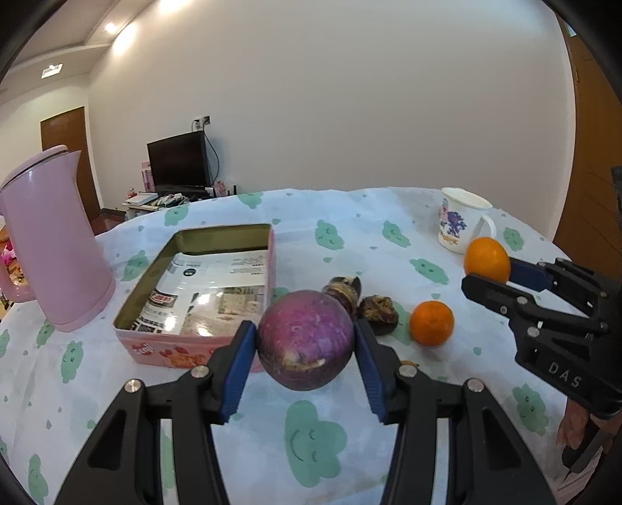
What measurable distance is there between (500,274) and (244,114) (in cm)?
169.3

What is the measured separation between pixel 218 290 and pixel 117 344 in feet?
0.477

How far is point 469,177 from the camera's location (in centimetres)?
103.8

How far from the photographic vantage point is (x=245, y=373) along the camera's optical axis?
92 mm

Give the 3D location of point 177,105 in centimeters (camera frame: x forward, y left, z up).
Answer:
(146.9, 108.8, 137.5)

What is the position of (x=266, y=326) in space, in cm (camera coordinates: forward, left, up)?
(10.5, 1.7, -2.8)

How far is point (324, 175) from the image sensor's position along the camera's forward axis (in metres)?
1.383

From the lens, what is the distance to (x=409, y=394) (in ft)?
0.209

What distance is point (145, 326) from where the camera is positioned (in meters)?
0.211

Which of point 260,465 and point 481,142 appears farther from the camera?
point 481,142

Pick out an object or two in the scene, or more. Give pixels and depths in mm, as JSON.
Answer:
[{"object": "tin", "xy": [187, 350], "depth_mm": 169}, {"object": "purple turnip", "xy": [306, 339], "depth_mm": 95}]

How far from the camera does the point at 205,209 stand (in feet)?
1.215

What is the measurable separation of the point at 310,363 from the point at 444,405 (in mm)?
56

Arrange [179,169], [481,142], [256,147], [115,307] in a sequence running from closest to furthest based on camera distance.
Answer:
[115,307], [481,142], [256,147], [179,169]

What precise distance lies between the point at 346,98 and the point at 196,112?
1180 millimetres

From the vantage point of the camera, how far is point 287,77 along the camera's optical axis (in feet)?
3.663

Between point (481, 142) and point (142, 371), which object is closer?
point (142, 371)

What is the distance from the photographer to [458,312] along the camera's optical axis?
0.240 m
